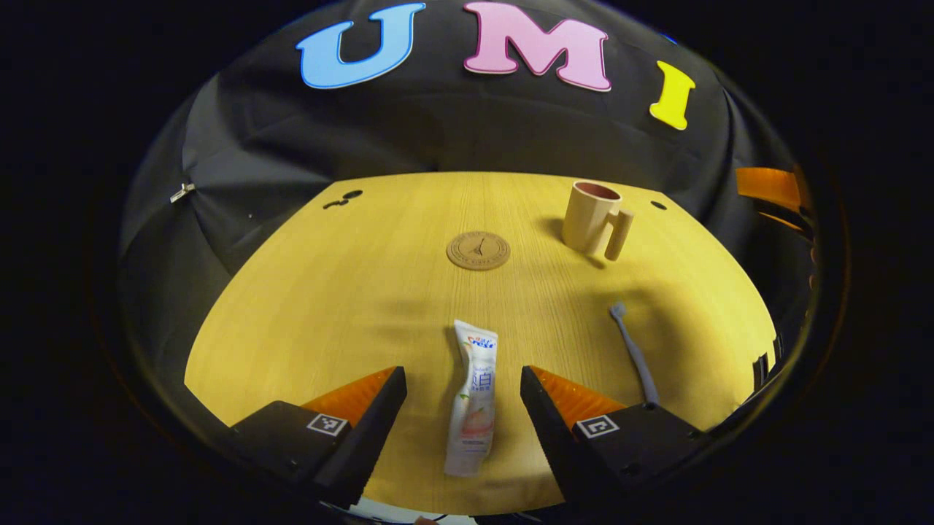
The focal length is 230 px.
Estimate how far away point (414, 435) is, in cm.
13.9
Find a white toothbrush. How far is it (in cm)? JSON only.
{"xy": [617, 310], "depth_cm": 23.1}
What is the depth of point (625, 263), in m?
0.304
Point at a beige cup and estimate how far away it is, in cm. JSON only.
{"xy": [598, 223], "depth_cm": 28.6}
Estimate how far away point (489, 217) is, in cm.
40.5
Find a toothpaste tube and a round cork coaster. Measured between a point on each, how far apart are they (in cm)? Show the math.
Toothpaste tube: at (471, 410), depth ≈ 13.5 cm
Round cork coaster: at (478, 249), depth ≈ 33.1 cm
Gap in the image plane ≈ 14.4 cm
Depth gap = 33.1 - 13.5 = 19.6 cm
Distance = sqrt(gap in the image plane^2 + depth gap^2) = sqrt(14.4^2 + 19.6^2) = 24.3 cm
